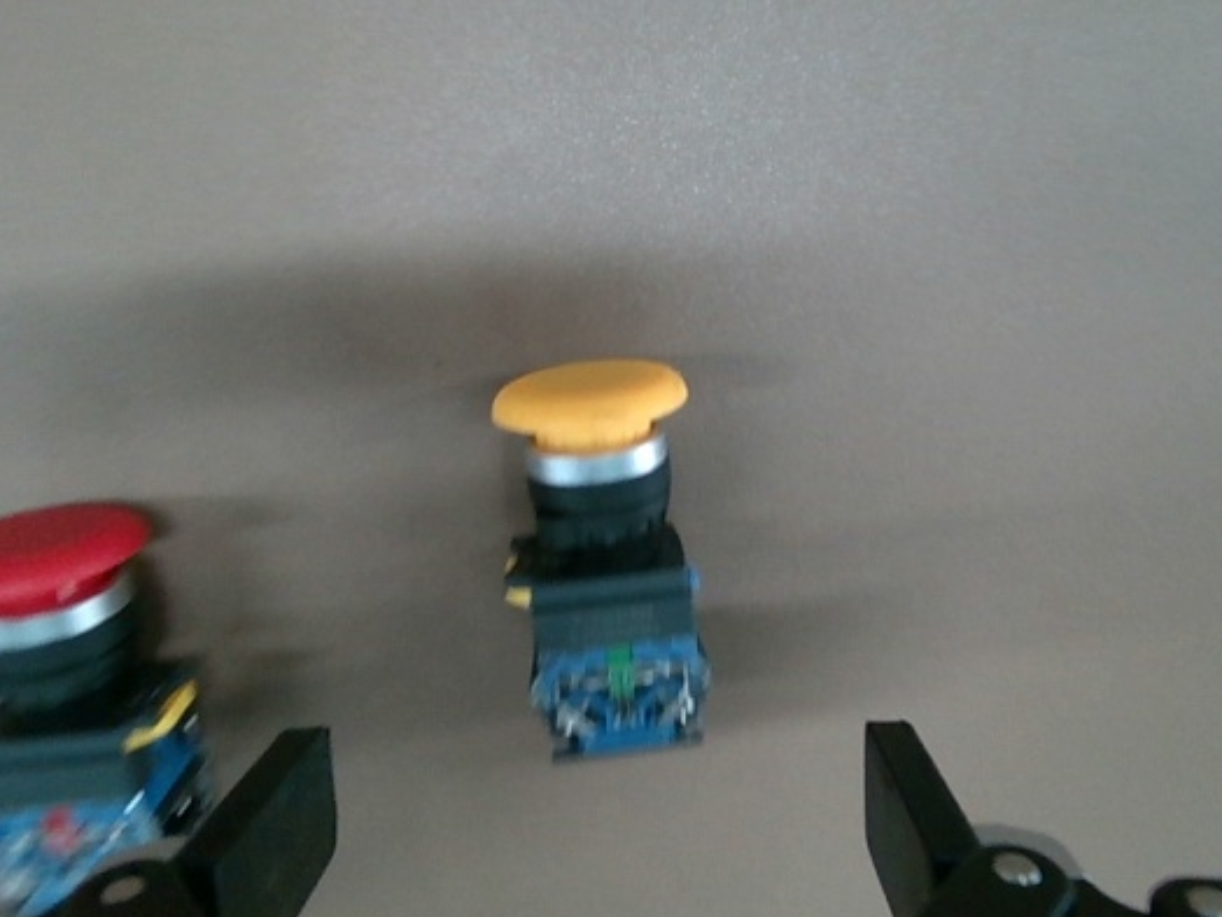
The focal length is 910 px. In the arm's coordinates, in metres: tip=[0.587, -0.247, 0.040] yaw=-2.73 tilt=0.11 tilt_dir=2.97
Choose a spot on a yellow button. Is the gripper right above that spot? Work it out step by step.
Yellow button: pixel (598, 547)
Spot straight below the gripper: (594, 677)
Gap right in the image ≈ 0.001 m
Gap up in the image ≈ 0.027 m
Image right, in the arm's axes = (cos(yaw), sin(yaw)) = (cos(-2.73), sin(-2.73)) = (-0.916, -0.400)
Image up, in the arm's axes = (-sin(yaw), cos(yaw)) = (0.400, -0.916)
Move = gap right × image right + gap up × image up = 0.001 × (-0.916, -0.400) + 0.027 × (0.400, -0.916) = (0.010, -0.025) m
Target = tip + move = (0.587, -0.247) + (0.010, -0.025) = (0.597, -0.272) m
Length of the move = √(0.010² + (-0.025)²) = 0.027 m
Lined up (within 0.02 m)? 0.027 ≥ 0.02, so no
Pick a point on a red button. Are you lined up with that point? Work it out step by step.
Red button: pixel (52, 675)
Spot straight below the gripper: (594, 677)
Gap right in the image ≈ -0.107 m
Gap up in the image ≈ 0.006 m
Image right, in the arm's axes = (cos(yaw), sin(yaw)) = (cos(-2.73), sin(-2.73)) = (-0.916, -0.400)
Image up, in the arm's axes = (-sin(yaw), cos(yaw)) = (0.400, -0.916)
Move = gap right × image right + gap up × image up = -0.107 × (-0.916, -0.400) + 0.006 × (0.400, -0.916) = (0.100, 0.037) m
Target = tip + move = (0.587, -0.247) + (0.100, 0.037) = (0.687, -0.210) m
Length of the move = √(0.100² + 0.037²) = 0.107 m
Lined up (within 0.02 m)? 0.107 ≥ 0.02, so no
